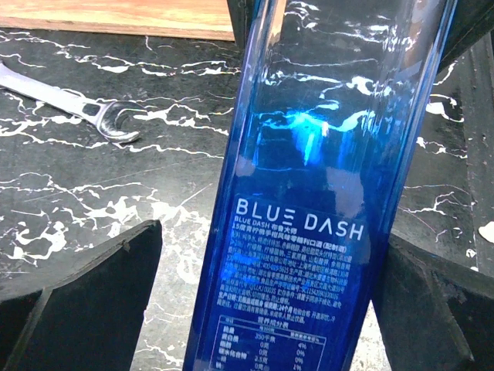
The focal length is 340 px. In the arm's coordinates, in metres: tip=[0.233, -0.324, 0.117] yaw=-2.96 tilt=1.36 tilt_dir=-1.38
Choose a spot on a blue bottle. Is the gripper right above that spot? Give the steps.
Blue bottle: at (342, 59)
Going straight down, the gripper lands at: (259, 228)
Error right in the image ≈ 0.027 m
Error up in the image ≈ 0.026 m
Image right, in the arm's axes = (cos(yaw), sin(yaw)) = (cos(-2.96), sin(-2.96)) = (-0.984, -0.181)
Image up, in the arm's axes = (-sin(yaw), cos(yaw)) = (0.181, -0.984)
Move = error right × image right + error up × image up = 0.027 × (-0.984, -0.181) + 0.026 × (0.181, -0.984) = (-0.022, -0.030) m
Target = tip + move = (0.233, -0.324) + (-0.022, -0.030) = (0.211, -0.354) m
Distance to move = √((-0.022)² + (-0.030)²) = 0.037 m
Lined up (within 0.02 m)? 0.037 ≥ 0.02, so no
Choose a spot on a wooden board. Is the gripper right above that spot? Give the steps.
Wooden board: at (176, 18)
Going straight down, the gripper lands at: (259, 228)
Error right in the image ≈ -0.095 m
Error up in the image ≈ 0.269 m
Image right, in the arm's axes = (cos(yaw), sin(yaw)) = (cos(-2.96), sin(-2.96)) = (-0.984, -0.181)
Image up, in the arm's axes = (-sin(yaw), cos(yaw)) = (0.181, -0.984)
Move = error right × image right + error up × image up = -0.095 × (-0.984, -0.181) + 0.269 × (0.181, -0.984) = (0.142, -0.248) m
Target = tip + move = (0.233, -0.324) + (0.142, -0.248) = (0.375, -0.572) m
Distance to move = √(0.142² + (-0.248)²) = 0.286 m
Lined up (within 0.02 m)? 0.286 ≥ 0.02, so no
